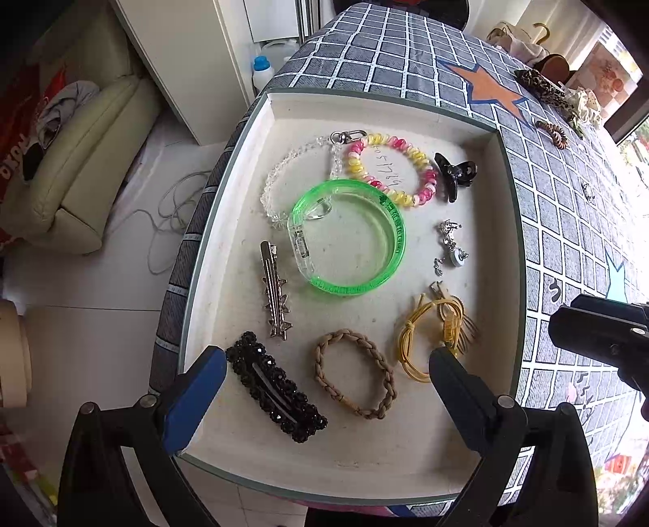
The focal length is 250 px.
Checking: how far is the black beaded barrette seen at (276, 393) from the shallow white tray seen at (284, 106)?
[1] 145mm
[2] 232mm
2
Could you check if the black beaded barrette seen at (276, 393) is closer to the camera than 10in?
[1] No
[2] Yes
2
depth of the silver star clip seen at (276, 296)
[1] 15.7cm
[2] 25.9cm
1
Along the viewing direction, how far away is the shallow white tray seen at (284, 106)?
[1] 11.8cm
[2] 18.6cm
2
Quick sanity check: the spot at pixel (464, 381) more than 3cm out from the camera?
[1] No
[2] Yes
2
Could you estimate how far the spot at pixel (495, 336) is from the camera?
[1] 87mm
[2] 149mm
2
